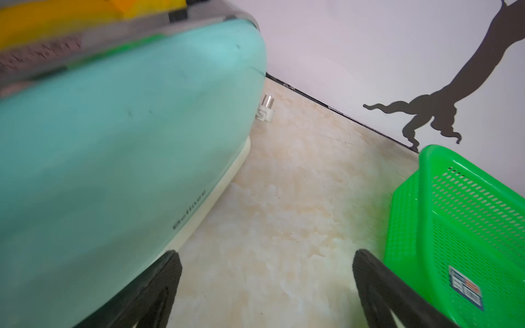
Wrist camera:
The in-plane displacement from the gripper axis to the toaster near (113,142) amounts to 6.6 centimetres to the left and 5.7 centimetres up.
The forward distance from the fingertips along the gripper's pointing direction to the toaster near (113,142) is 1.2 centimetres.
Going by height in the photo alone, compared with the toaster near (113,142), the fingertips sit lower.
